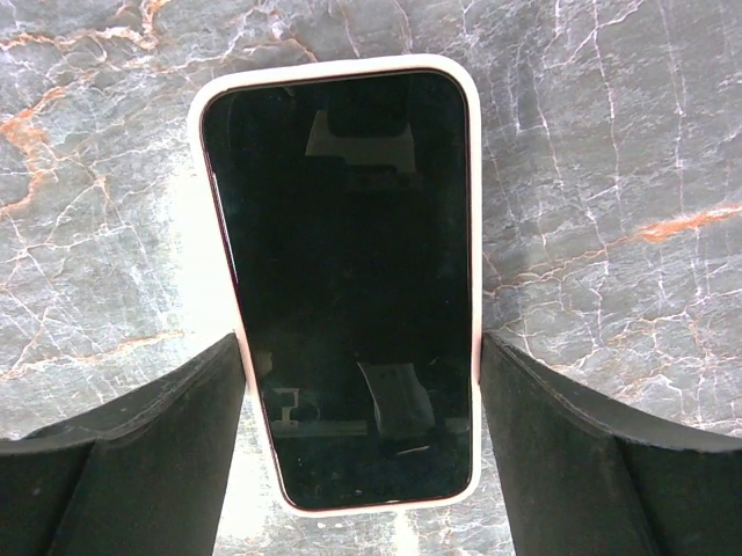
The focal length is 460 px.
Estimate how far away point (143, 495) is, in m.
0.077
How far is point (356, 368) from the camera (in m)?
0.146
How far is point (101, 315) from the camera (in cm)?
14.7
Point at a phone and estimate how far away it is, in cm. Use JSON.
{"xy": [339, 167], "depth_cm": 12.2}
